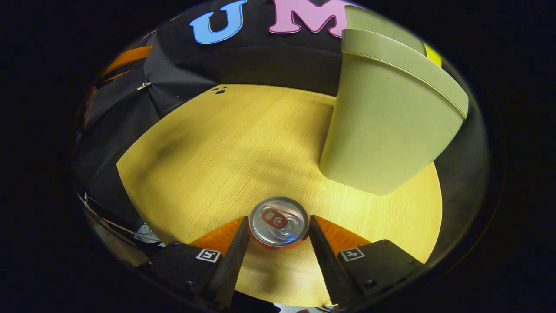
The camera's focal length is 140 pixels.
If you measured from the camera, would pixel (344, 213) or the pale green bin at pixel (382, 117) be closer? The pale green bin at pixel (382, 117)
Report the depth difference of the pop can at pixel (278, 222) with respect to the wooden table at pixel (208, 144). -8.2 in
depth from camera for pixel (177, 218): 7.8 in
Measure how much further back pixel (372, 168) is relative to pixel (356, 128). 1.2 in
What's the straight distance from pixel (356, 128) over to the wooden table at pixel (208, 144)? 13.1 in
